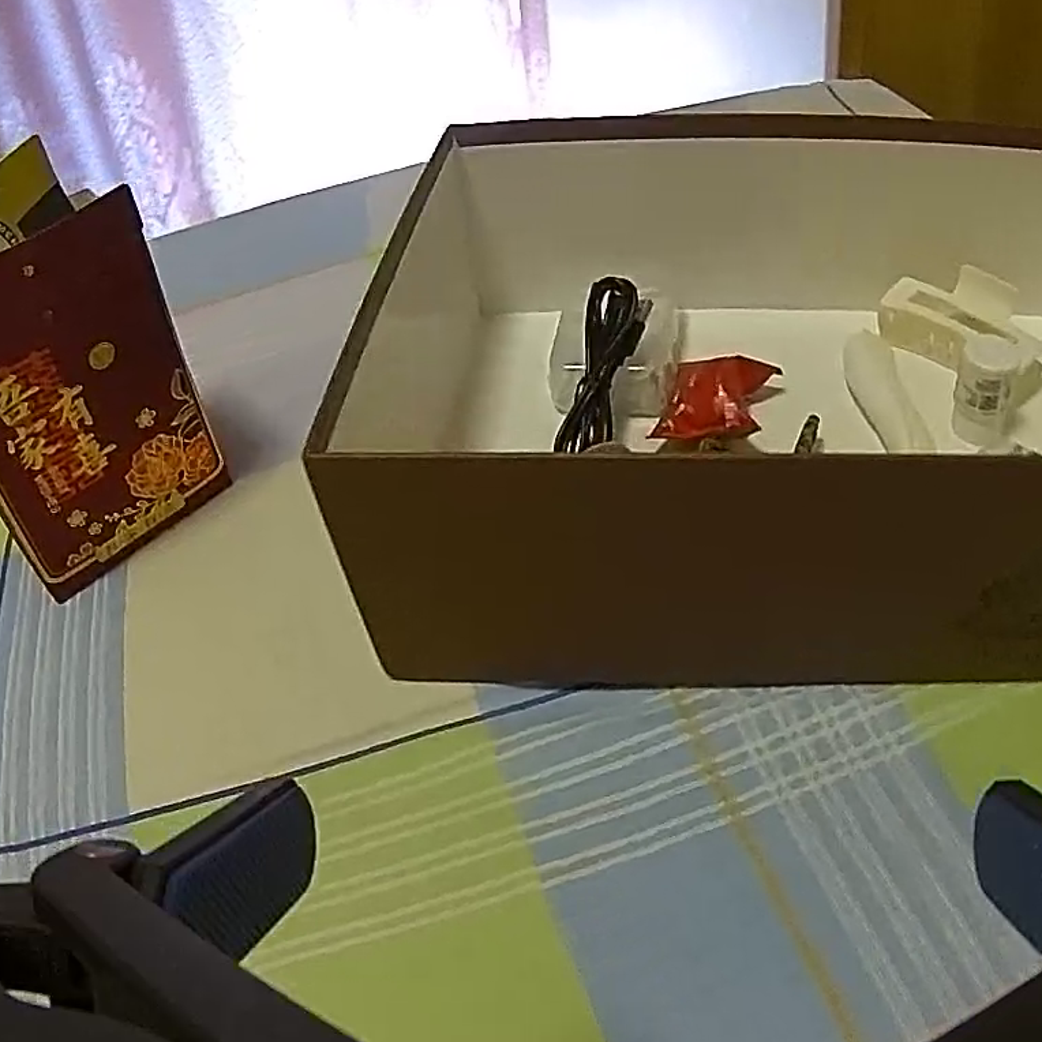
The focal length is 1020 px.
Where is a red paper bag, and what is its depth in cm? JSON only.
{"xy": [78, 409], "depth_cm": 37.1}
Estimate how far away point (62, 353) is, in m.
0.352
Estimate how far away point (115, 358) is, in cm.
37.3
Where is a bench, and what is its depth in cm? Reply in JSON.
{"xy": [535, 900], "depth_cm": 32.5}
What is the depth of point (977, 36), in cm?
77.9
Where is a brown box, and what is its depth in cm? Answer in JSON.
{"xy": [808, 573], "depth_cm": 32.9}
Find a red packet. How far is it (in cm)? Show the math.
Location: (715, 398)
Opposite edges: (671, 386), (756, 418)
Size in pixels = sqrt((756 - 671)^2 + (418 - 386)^2) = 91 px
Physical size: about 4.2 cm
Distance from the camera = focal length * physical size / size in pixels = 1020 * 4.2 / 91 = 47.1 cm
